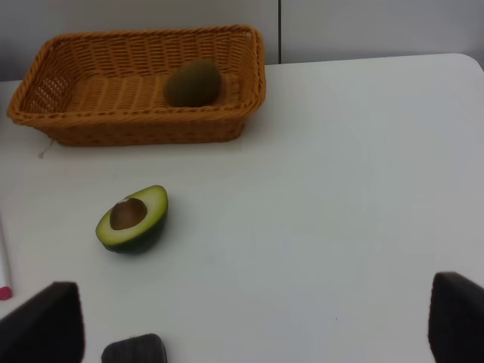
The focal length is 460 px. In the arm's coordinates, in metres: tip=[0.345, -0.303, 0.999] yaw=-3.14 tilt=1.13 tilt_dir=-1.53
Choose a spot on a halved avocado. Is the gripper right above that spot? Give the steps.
Halved avocado: at (132, 218)
Spot straight below the gripper: below the image
Gap right in the image ≈ -0.116 m
Gap up in the image ≈ 0.213 m
Image right, in the arm's axes = (cos(yaw), sin(yaw)) = (cos(-3.14), sin(-3.14)) = (-1.000, -0.002)
Image up, in the arm's axes = (-sin(yaw), cos(yaw)) = (0.002, -1.000)
Move = gap right × image right + gap up × image up = -0.116 × (-1.000, -0.002) + 0.213 × (0.002, -1.000) = (0.116, -0.213) m
Goal = tip + move = (0.345, -0.303) + (0.116, -0.213) = (0.461, -0.516) m
Distance to move = √(0.116² + (-0.213)²) = 0.243 m
Lined up (within 0.02 m)? 0.243 ≥ 0.02, so no
